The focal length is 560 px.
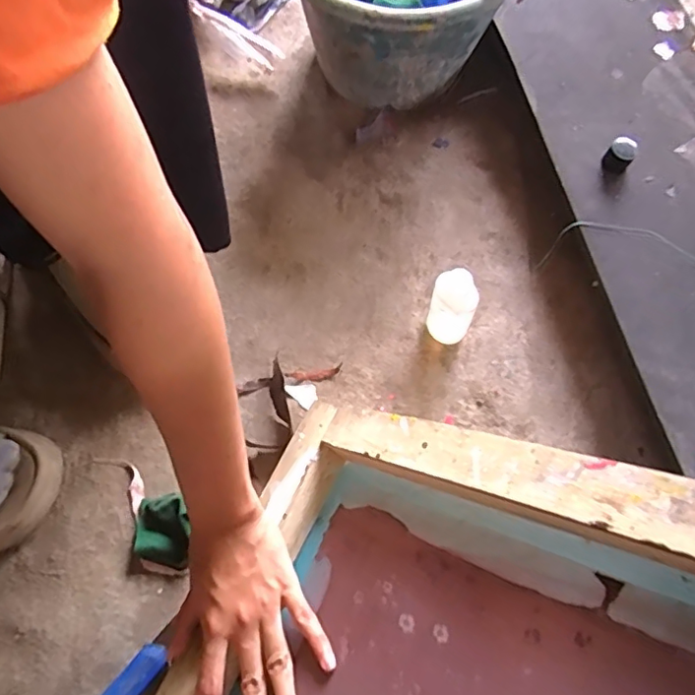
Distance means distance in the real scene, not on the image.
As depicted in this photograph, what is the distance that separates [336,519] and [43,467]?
0.24 metres

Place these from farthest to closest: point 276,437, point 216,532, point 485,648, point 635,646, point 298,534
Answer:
point 276,437, point 298,534, point 216,532, point 485,648, point 635,646

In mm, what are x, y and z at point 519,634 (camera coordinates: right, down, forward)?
(96, 160, 311)

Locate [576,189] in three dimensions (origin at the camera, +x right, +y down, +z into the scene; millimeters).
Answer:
(214, -148, 521)

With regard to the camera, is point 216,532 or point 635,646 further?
point 216,532

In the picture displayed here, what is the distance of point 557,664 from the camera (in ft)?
0.96

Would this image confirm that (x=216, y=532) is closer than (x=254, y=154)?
Yes

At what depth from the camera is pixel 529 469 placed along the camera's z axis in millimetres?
324

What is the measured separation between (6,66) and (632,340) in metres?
0.48

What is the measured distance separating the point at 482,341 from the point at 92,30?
0.41m

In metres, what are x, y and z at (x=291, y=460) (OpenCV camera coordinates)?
(-0.045, 0.091, 0.449)

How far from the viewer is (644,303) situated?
19.24 inches

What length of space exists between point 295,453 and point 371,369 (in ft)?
0.37

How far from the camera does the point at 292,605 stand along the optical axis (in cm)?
39.2

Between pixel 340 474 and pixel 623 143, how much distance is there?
398 mm

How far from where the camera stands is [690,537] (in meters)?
0.26

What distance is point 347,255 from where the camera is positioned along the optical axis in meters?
0.55

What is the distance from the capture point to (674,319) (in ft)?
1.58

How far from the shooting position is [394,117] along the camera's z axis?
2.043 ft

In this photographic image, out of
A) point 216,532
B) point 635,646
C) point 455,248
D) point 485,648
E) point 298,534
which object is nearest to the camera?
point 635,646

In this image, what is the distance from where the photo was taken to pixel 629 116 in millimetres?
546

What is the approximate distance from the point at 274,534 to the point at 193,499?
0.07 metres

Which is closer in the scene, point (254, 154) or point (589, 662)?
point (589, 662)
